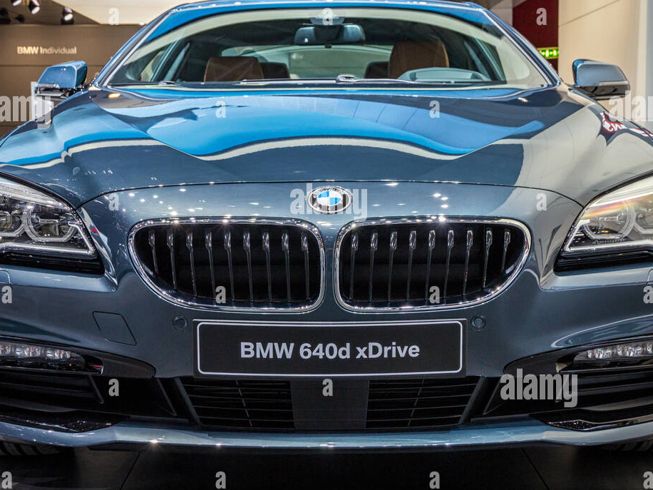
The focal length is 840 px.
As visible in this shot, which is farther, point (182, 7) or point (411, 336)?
point (182, 7)

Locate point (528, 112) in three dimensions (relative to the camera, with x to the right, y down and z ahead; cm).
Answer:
(48, -31, 198)

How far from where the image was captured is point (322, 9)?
2.90 metres

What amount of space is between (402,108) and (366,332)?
2.14 feet

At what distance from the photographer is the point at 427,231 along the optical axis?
1578 mm

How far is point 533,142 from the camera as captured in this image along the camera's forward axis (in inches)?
69.5

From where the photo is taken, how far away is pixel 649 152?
1.82m

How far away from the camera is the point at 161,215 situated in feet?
5.20

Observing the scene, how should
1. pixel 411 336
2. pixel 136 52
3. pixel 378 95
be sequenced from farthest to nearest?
pixel 136 52, pixel 378 95, pixel 411 336

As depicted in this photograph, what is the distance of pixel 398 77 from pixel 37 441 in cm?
164

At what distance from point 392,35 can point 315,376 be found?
1.71 metres

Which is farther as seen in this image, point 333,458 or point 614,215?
point 333,458

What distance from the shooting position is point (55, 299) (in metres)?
1.59

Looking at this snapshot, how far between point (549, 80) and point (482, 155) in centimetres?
89

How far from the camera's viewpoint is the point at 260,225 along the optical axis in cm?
158

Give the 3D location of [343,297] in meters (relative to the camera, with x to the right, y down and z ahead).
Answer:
(0.03, 0.10, 1.56)

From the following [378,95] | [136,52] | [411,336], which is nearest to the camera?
[411,336]

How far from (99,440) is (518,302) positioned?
835 millimetres

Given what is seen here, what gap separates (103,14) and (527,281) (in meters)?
16.1

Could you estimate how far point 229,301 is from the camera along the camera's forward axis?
158 centimetres

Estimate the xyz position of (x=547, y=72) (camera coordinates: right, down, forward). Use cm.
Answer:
(66, -51, 250)

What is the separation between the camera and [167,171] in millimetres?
1649

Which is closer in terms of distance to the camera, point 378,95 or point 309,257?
point 309,257
